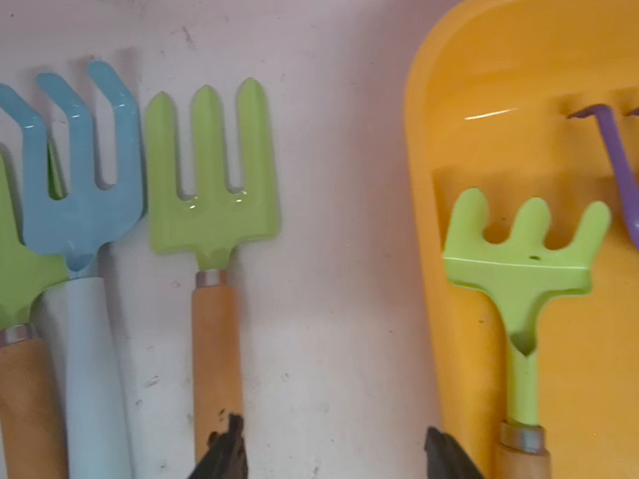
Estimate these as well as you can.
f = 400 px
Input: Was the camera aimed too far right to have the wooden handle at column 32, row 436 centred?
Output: yes
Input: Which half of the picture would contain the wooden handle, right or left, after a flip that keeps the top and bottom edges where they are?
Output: right
